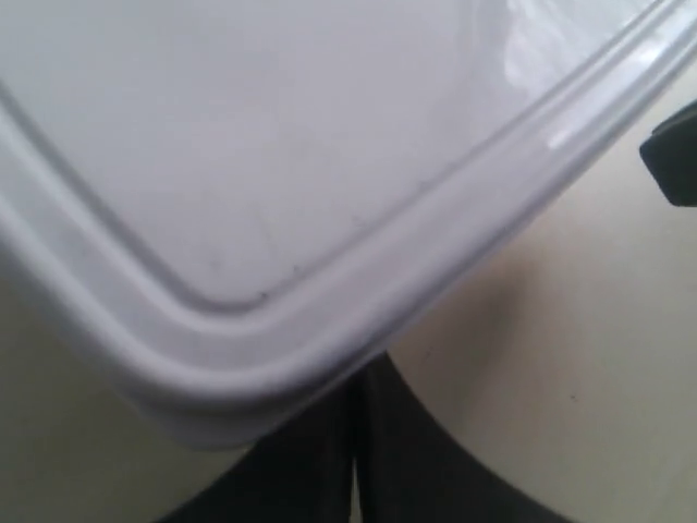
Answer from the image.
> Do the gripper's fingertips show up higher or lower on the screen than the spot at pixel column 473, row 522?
Higher.
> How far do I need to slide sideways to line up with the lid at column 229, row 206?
2.1cm to the left.
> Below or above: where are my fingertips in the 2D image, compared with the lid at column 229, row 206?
Below.
